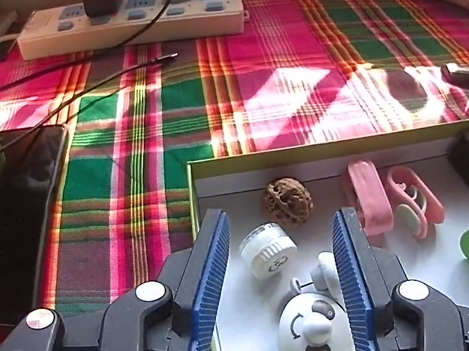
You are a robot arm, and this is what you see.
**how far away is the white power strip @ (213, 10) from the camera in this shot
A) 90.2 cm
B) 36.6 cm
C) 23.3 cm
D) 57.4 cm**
B) 36.6 cm

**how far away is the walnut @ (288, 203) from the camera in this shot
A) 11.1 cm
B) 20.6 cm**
B) 20.6 cm

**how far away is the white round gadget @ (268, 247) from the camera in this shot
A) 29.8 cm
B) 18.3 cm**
B) 18.3 cm

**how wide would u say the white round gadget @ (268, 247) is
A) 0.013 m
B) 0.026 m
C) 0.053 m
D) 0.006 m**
B) 0.026 m

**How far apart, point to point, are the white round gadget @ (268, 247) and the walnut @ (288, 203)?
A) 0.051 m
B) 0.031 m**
B) 0.031 m

